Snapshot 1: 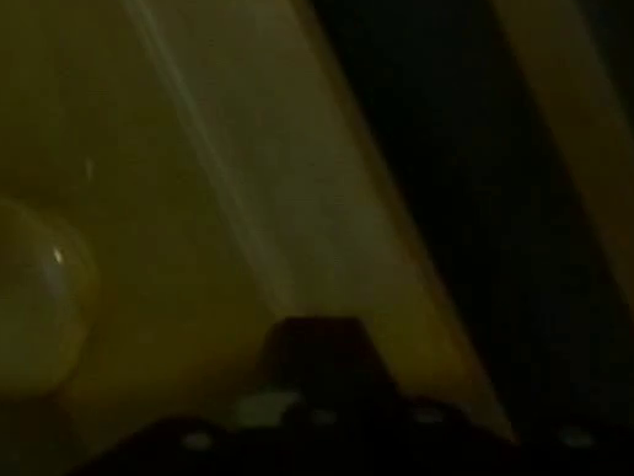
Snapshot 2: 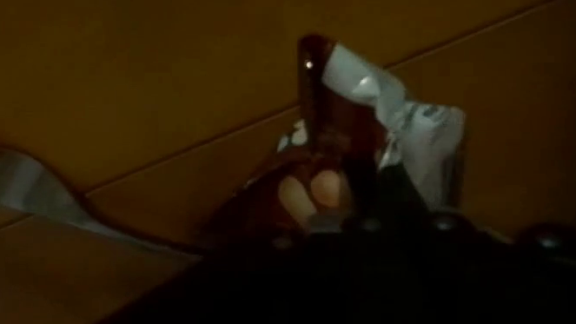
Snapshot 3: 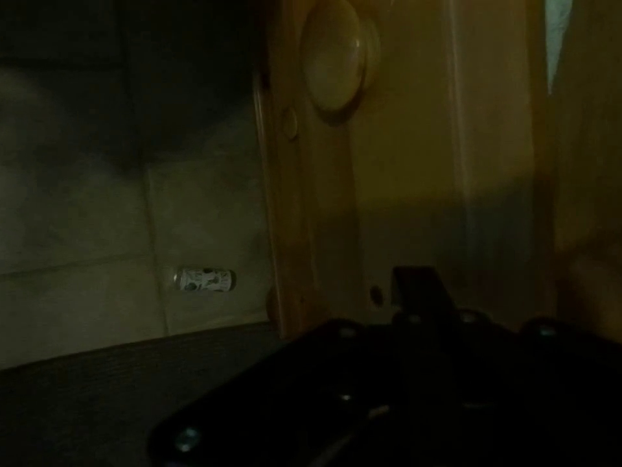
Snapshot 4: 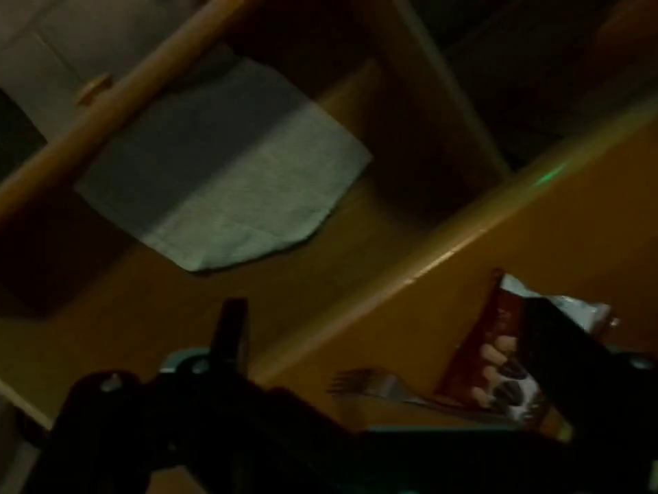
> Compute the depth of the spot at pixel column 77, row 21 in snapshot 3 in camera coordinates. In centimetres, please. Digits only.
74.6
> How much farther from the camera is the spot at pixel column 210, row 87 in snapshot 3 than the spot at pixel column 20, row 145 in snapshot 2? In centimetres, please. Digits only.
64.8
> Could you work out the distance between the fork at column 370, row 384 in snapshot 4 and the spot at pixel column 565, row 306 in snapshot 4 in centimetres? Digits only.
13.9
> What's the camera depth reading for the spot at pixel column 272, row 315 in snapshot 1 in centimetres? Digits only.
17.7
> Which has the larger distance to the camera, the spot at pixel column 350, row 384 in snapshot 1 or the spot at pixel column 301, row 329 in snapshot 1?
spot at pixel column 301, row 329 in snapshot 1
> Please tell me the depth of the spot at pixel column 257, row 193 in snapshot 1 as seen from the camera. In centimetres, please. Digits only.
17.7
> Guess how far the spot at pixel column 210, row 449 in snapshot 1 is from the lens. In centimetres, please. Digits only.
11.8
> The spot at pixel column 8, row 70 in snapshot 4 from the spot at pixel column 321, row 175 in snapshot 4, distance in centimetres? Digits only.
87.5
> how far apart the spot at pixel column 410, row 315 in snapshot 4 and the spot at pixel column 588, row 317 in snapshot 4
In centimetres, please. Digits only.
11.0
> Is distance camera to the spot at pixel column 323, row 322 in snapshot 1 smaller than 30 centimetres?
yes
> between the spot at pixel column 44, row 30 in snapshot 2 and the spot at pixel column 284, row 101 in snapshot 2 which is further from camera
spot at pixel column 284, row 101 in snapshot 2
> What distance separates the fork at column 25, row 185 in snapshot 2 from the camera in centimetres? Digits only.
19.3
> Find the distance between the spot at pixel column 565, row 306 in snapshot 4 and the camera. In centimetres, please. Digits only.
34.2
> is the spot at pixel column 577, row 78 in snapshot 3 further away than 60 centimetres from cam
no
